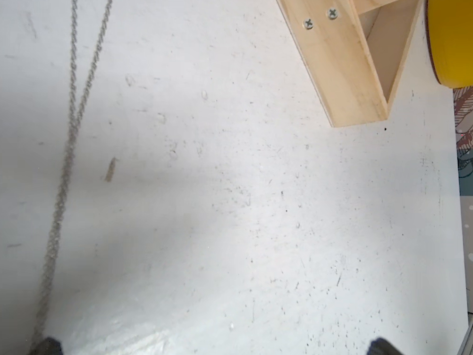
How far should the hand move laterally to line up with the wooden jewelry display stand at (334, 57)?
Probably 2.9 inches right.
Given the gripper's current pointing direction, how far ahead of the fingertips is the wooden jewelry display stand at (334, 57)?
About 5.5 inches along the axis.
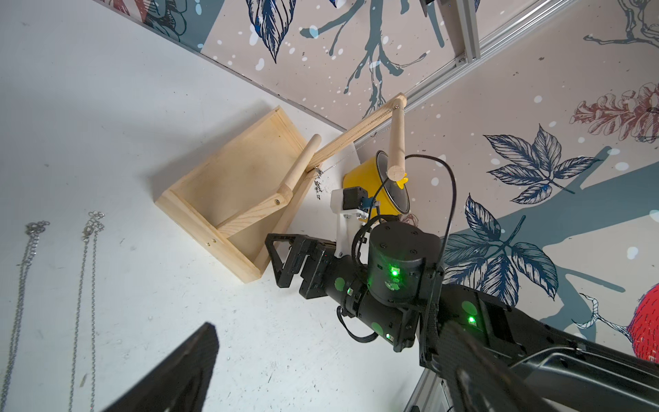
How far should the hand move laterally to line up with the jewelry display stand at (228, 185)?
Probably 6.1 inches left.
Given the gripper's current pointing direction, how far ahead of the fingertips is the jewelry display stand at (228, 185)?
About 10.7 inches along the axis.
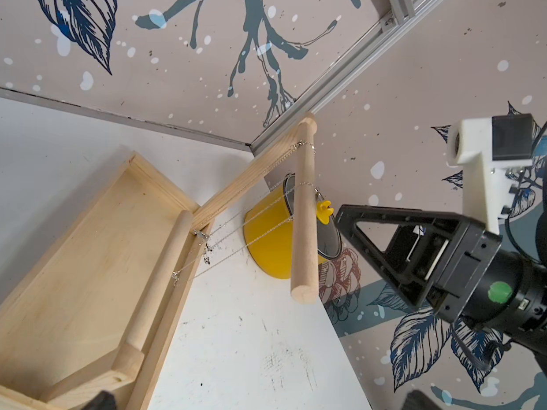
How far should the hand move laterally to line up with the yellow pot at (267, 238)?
Probably 0.7 inches right.
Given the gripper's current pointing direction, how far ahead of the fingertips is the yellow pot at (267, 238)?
About 16.2 inches along the axis.
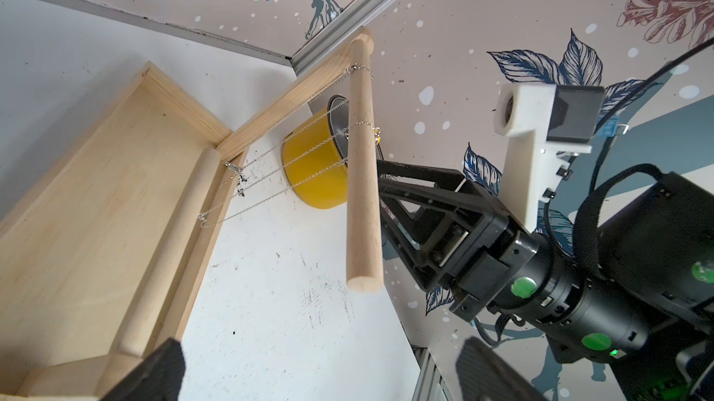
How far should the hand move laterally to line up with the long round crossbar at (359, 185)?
Probably 0.8 inches right.
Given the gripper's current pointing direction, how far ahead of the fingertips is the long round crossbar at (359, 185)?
About 3.1 inches along the axis.
